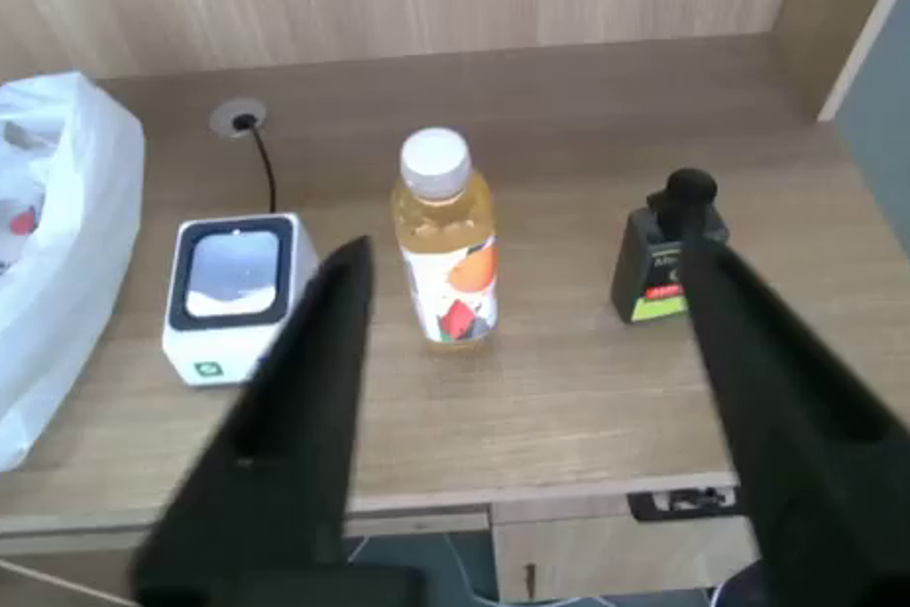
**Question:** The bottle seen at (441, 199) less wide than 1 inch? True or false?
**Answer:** False

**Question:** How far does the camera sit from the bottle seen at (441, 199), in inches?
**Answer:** 14.6

